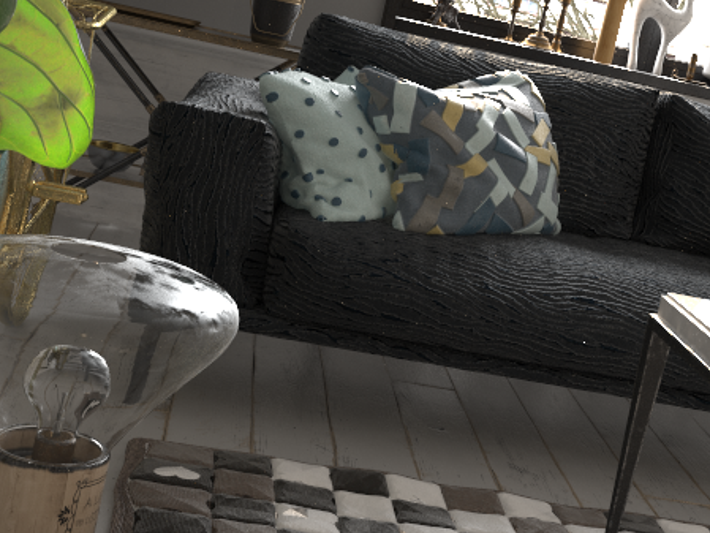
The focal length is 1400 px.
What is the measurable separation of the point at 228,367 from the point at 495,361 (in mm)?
648

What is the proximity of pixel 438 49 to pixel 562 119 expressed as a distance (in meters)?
0.34

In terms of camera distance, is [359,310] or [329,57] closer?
[359,310]

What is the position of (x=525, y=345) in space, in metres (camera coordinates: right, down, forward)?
(0.33, 0.16, 2.75)

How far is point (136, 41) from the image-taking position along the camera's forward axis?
4261mm

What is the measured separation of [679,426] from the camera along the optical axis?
3384mm

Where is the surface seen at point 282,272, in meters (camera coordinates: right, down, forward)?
(-0.14, 0.01, 2.75)

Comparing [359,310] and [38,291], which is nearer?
[38,291]

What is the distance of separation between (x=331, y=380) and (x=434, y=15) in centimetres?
162

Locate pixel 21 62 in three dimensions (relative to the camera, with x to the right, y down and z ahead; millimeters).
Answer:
(-321, -199, 1391)

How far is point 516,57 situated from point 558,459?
79.3 inches

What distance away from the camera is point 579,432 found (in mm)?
3163

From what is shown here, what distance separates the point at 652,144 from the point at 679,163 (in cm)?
10

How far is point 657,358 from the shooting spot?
2.19 meters

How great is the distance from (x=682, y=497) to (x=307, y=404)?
80cm

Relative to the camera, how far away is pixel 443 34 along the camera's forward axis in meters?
4.31

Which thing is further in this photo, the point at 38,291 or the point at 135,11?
the point at 135,11

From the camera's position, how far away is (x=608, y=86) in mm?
3323

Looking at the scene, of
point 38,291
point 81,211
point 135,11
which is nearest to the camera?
point 38,291

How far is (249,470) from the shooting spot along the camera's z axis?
2.47 m

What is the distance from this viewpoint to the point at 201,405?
2.84 meters

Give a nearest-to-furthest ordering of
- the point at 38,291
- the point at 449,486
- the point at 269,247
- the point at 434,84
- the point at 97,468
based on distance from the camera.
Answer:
the point at 38,291
the point at 97,468
the point at 449,486
the point at 269,247
the point at 434,84

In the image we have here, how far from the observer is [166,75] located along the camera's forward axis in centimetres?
429
